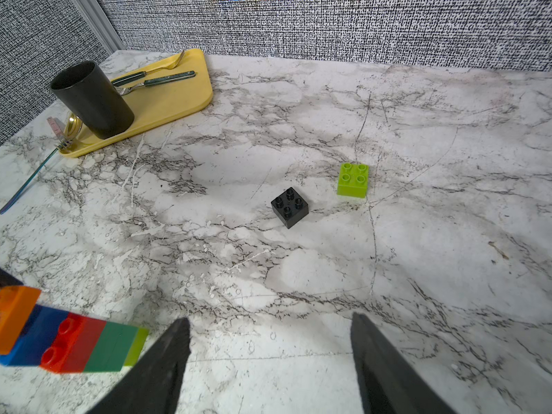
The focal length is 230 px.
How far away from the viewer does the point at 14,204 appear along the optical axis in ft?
1.263

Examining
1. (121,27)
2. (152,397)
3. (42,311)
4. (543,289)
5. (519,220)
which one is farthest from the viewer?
(121,27)

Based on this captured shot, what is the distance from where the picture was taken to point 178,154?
0.375 m

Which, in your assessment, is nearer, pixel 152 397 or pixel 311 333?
pixel 152 397

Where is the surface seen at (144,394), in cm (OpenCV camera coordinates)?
(-3.7, 4.9, 6.5)

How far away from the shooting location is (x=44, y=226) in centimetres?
34.5

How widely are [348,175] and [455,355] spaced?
0.179 m

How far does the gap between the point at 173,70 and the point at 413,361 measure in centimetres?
62.5

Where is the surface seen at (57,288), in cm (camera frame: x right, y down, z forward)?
(-27.7, 9.6, 28.6)

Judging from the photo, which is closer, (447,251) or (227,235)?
(447,251)

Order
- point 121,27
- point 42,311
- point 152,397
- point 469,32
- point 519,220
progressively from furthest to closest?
point 121,27 → point 469,32 → point 519,220 → point 42,311 → point 152,397

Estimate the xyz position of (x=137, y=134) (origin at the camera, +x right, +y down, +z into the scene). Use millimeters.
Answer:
(-260, -128, 423)

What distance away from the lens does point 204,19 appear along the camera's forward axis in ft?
1.652

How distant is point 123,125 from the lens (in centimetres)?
42.2

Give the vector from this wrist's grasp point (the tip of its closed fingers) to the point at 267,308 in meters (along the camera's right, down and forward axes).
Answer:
(-0.007, 0.047, 0.140)

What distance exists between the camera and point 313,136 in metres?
0.343

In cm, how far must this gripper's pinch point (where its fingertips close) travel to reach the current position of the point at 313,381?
14.2

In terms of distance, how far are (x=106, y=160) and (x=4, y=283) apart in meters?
0.307

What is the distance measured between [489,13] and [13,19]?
3.088 ft

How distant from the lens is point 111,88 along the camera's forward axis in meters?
0.394

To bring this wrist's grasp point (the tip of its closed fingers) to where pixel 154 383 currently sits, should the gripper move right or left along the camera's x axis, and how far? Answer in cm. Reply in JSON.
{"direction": "left", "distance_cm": 3.4}

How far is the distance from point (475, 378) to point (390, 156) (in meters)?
0.218

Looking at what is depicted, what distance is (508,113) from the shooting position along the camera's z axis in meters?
0.305

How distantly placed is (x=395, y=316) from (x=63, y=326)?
26.3 centimetres

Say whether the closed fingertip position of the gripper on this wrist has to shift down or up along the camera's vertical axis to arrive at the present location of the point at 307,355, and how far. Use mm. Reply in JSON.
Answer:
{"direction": "down", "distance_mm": 75}

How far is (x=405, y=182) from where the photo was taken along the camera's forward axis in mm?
281

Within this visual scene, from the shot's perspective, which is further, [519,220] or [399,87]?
[399,87]
